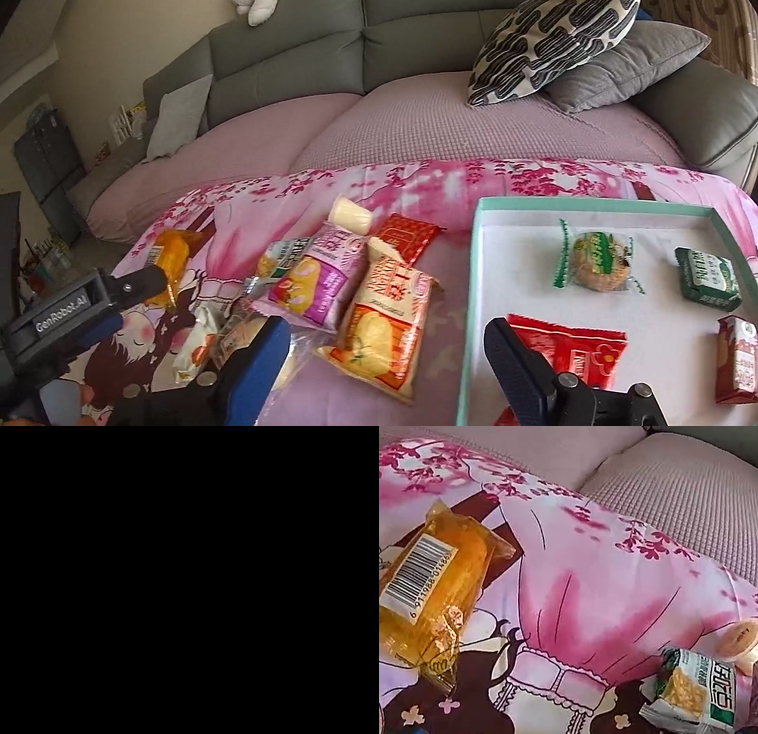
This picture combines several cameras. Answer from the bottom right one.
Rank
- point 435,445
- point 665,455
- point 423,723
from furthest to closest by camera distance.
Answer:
point 665,455, point 435,445, point 423,723

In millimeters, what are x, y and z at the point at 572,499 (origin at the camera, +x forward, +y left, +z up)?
(382, -4, 87)

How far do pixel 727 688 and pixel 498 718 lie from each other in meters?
0.147

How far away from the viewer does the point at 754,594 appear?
350 mm

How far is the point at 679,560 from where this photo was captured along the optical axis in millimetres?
345

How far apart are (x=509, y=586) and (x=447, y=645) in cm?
7.2

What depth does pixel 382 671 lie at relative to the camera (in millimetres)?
179

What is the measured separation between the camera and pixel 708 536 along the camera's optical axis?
1.388ft

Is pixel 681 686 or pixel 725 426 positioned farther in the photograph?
pixel 725 426

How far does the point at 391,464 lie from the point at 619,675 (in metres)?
0.301

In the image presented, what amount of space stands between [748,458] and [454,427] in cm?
69.5

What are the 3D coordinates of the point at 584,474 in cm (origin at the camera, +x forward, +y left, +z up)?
(52.0, -2.2, 15.6)

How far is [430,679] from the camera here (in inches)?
7.34

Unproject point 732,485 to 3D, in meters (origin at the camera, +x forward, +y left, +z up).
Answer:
(0.568, -0.281, 0.170)

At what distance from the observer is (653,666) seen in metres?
0.245

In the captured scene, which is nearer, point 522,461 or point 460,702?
point 460,702

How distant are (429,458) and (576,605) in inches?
9.46

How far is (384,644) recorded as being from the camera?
182 millimetres

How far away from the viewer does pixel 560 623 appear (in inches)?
9.58

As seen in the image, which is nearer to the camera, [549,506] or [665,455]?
[549,506]

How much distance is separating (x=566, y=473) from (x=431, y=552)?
13.21 inches

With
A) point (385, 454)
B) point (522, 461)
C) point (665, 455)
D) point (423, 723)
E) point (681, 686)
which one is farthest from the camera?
point (665, 455)

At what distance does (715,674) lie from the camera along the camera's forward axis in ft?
0.727
